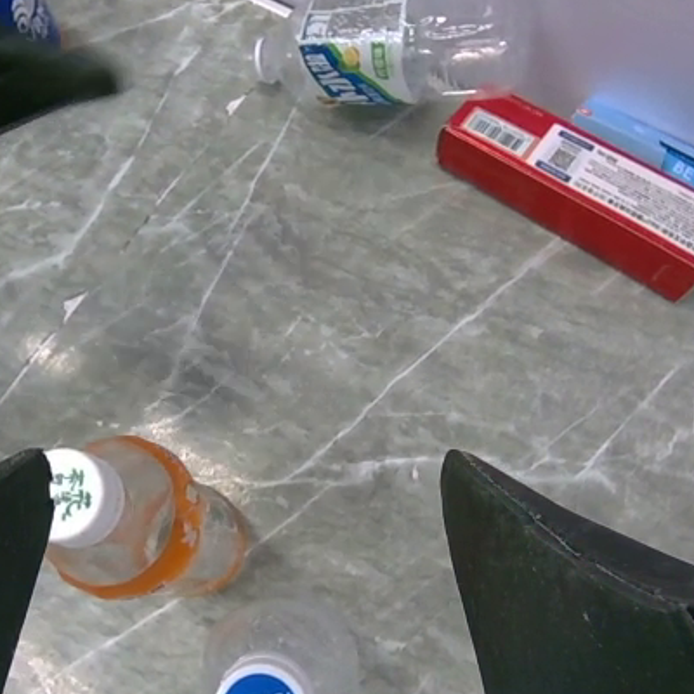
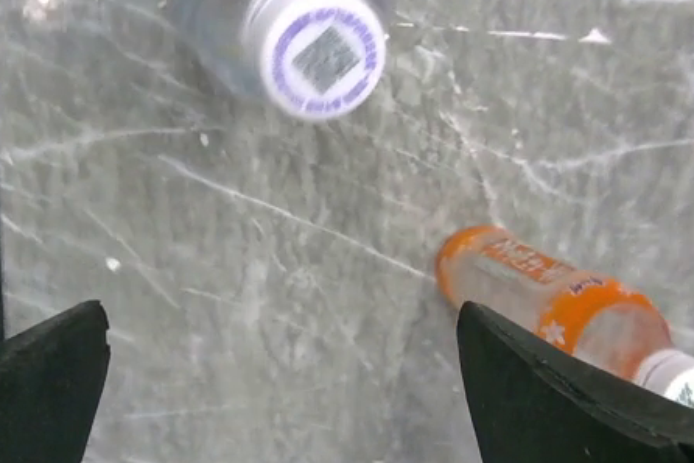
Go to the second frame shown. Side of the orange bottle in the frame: right.
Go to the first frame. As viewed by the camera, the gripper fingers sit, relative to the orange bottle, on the right.
